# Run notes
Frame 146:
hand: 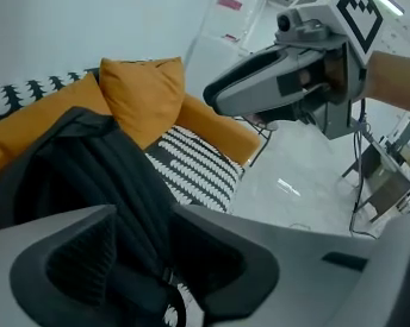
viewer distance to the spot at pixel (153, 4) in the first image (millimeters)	568
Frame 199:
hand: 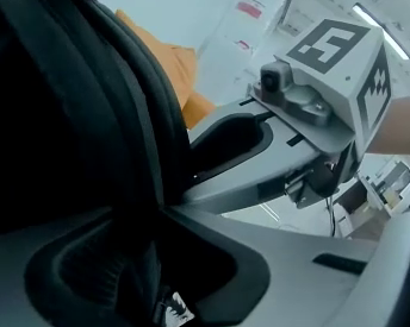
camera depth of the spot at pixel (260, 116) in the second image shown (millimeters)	164
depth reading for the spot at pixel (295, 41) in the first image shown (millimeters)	172
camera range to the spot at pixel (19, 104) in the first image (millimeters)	262
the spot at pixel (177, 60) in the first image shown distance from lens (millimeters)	813
